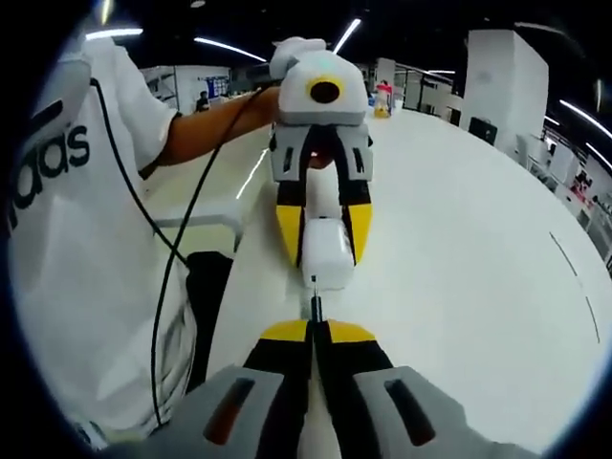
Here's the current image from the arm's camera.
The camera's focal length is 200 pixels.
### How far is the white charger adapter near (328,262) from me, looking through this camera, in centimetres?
13.7 cm

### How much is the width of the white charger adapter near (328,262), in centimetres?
3.5 cm

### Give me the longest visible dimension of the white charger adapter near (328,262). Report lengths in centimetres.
5.5 cm

